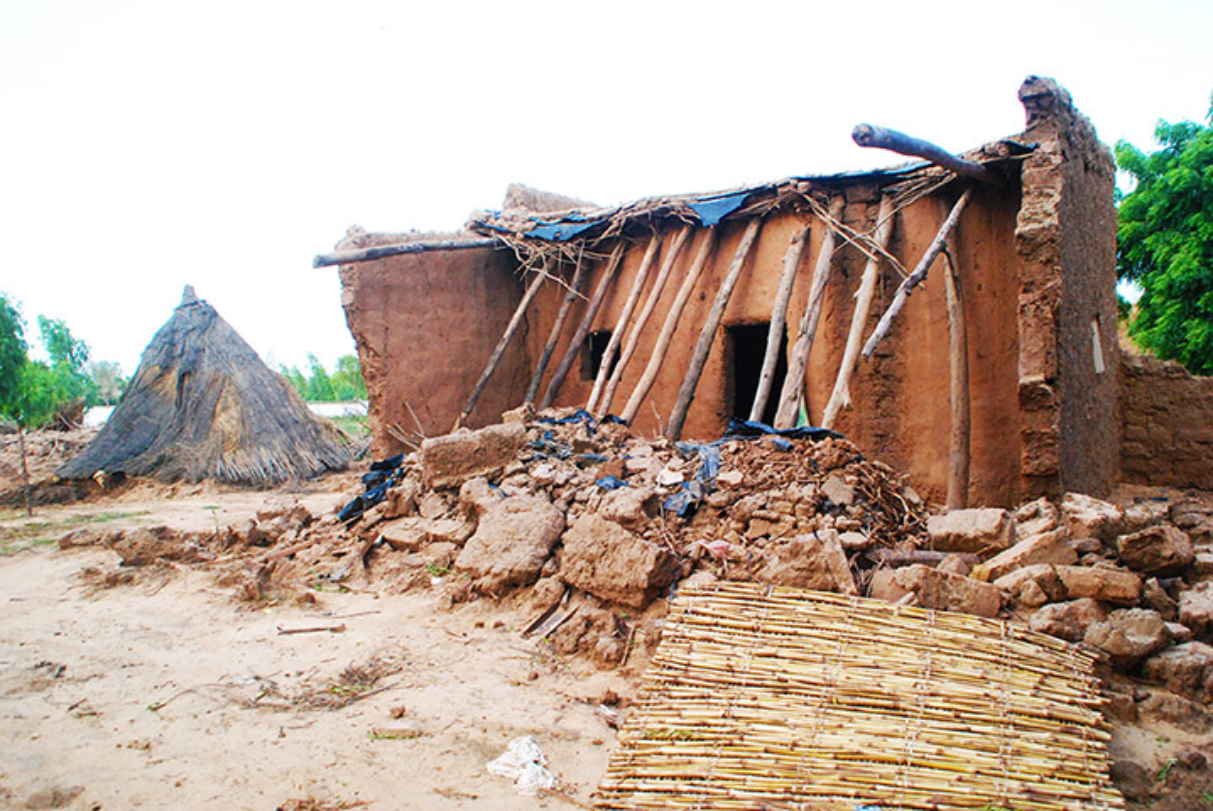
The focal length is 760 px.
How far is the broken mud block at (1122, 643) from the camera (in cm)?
308.0
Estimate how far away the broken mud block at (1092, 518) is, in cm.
364.3
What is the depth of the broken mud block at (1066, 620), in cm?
318.9
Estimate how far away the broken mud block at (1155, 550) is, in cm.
345.7
